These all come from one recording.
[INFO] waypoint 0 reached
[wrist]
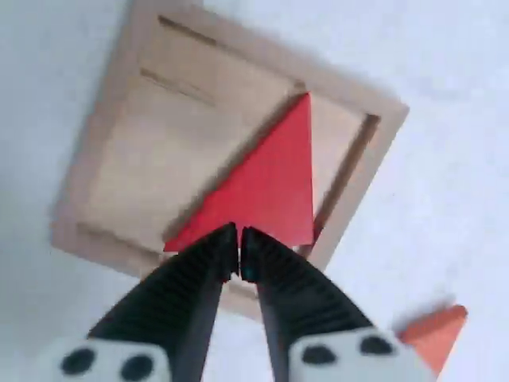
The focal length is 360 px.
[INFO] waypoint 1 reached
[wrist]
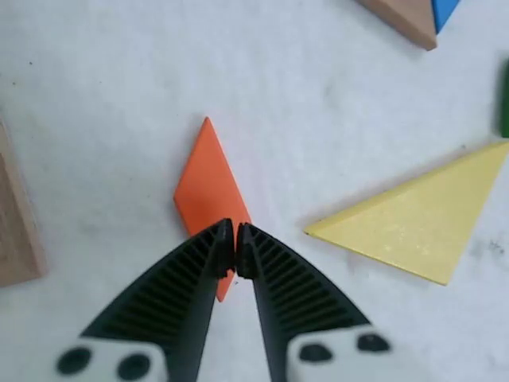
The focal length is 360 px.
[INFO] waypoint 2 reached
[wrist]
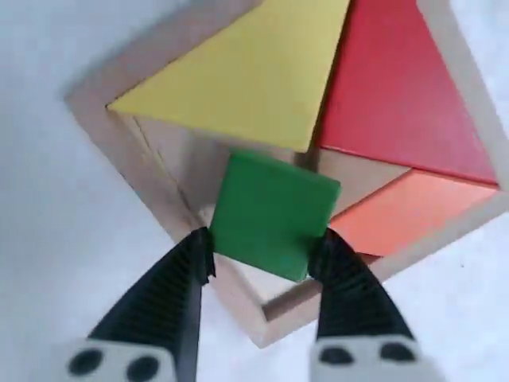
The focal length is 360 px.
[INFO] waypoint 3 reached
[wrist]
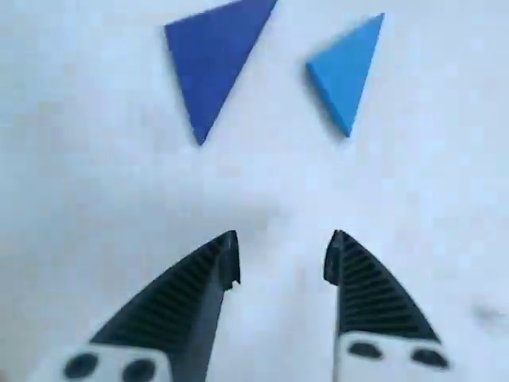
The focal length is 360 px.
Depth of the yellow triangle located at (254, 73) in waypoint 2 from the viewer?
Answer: It's about 5.0 inches away.
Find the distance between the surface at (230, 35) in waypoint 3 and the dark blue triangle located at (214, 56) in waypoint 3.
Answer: Around 0.4 inches.
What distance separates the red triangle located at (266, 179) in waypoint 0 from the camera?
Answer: Somewhere near 6.6 inches.
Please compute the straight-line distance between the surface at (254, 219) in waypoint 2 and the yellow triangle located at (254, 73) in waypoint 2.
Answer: The distance is about 2.0 inches.
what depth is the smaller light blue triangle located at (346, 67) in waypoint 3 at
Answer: Looks like 5.8 inches.
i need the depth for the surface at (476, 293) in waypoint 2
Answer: 6.9 inches.
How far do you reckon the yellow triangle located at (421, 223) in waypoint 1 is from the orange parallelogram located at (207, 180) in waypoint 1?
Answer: They're about 3.8 inches apart.
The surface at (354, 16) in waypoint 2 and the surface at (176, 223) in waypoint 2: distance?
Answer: I get 3.9 inches.
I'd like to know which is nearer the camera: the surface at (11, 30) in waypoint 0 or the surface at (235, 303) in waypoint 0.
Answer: It's the surface at (11, 30) in waypoint 0.
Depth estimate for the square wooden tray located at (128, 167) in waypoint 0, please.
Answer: Its depth is about 6.4 inches.
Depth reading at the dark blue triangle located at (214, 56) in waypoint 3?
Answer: It's roughly 5.9 inches from the lens.
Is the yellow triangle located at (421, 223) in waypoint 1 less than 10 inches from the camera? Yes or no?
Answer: Yes
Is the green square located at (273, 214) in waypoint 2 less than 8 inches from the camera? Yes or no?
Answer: Yes
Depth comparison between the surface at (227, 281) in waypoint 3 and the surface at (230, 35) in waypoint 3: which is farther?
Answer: I'd go with the surface at (230, 35) in waypoint 3.
